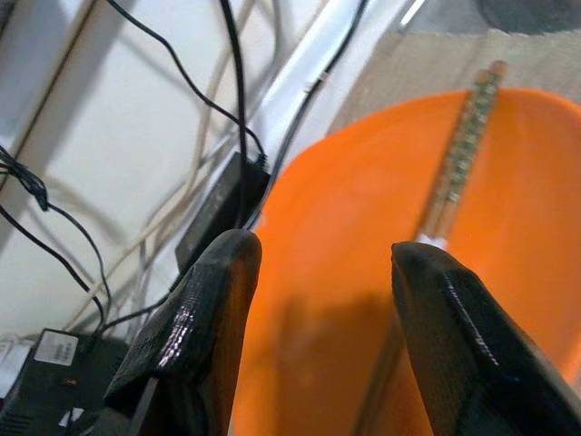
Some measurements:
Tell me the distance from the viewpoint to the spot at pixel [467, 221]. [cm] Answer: Roughly 16.3 cm from the viewpoint.
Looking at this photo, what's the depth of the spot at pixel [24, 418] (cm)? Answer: Around 35.2 cm.
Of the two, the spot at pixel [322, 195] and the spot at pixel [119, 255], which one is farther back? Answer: The spot at pixel [119, 255] is the more distant one.
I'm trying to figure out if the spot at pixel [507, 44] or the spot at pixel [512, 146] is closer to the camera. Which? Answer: That would be the spot at pixel [512, 146].
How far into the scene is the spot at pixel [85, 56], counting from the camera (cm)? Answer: Its depth is about 31.2 cm.
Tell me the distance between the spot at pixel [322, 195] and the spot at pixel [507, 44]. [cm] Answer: Around 14.0 cm.
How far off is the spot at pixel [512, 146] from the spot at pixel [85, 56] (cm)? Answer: About 33.2 cm apart.
